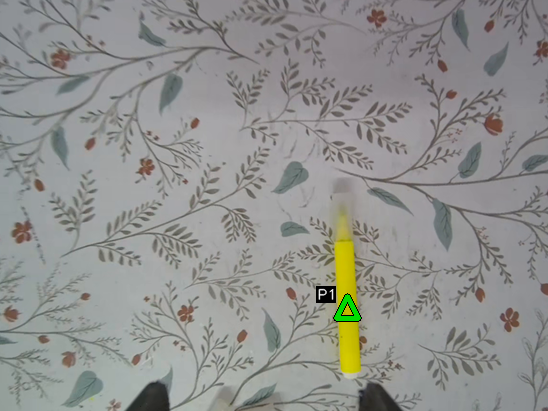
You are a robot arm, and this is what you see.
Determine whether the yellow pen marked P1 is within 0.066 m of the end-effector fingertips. No
